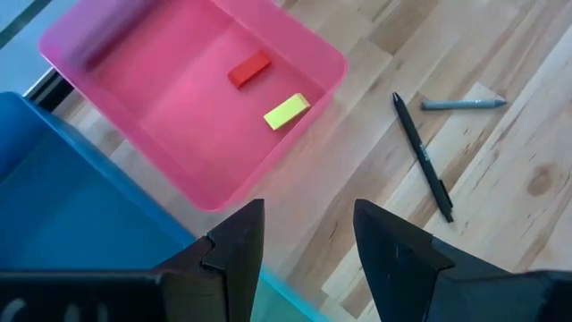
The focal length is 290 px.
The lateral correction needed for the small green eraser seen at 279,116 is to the left.
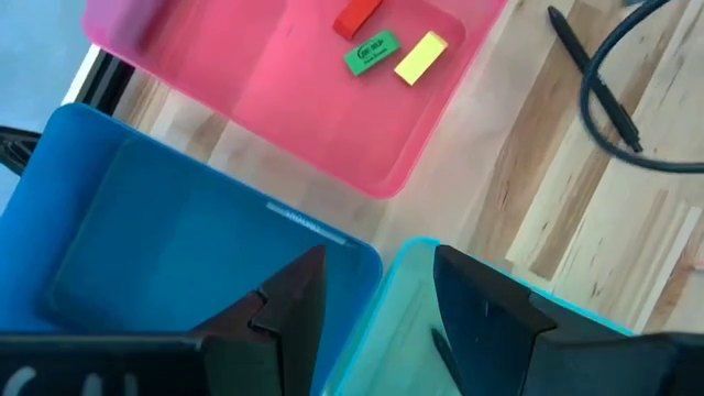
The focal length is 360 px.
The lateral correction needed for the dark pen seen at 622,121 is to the right.
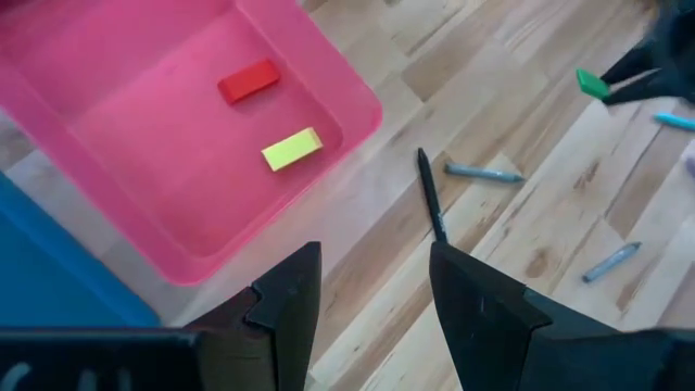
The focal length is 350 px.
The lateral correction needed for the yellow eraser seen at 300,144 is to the left.
